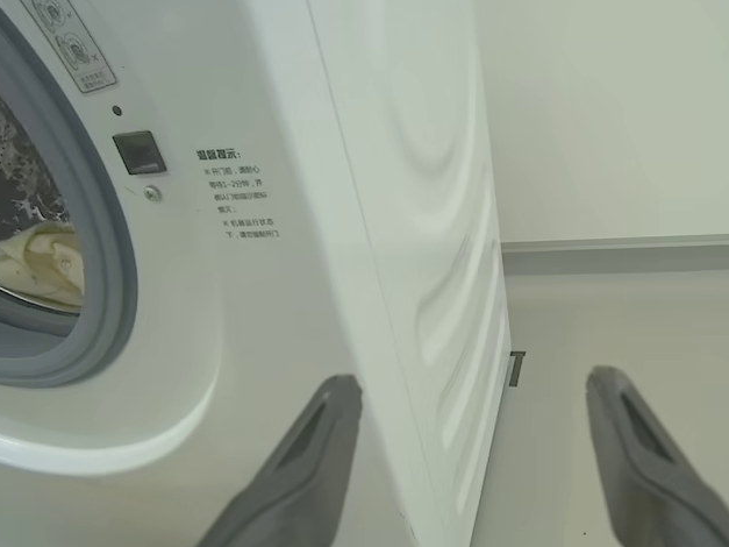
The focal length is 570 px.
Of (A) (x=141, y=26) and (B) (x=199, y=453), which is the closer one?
(A) (x=141, y=26)

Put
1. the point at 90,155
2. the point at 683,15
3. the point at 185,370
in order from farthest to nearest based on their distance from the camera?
the point at 683,15
the point at 185,370
the point at 90,155

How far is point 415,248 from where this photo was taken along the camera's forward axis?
1.390 feet

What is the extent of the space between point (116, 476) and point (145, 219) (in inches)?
9.73

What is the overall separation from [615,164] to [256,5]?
72.3cm

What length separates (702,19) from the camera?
71.0 centimetres

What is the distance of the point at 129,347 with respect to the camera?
0.427 m

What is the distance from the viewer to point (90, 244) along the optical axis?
1.218ft

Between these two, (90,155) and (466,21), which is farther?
(466,21)

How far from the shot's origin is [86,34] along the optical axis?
0.299m

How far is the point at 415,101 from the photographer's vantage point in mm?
424

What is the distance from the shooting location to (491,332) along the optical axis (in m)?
0.688

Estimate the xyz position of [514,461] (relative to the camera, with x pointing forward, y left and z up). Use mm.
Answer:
(664, -180, -228)

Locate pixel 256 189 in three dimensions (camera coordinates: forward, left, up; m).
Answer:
(0.293, 0.050, 0.039)

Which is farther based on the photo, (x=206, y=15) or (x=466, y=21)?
(x=466, y=21)

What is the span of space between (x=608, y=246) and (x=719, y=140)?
23.2 cm

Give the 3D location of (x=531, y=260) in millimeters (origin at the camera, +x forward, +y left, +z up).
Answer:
(1051, -313, 24)

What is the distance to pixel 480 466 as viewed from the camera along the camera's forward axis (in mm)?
614

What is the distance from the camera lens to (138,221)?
35.5 centimetres

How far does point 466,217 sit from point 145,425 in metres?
0.330

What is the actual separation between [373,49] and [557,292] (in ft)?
2.271

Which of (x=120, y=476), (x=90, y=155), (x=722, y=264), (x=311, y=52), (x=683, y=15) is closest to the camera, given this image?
(x=311, y=52)
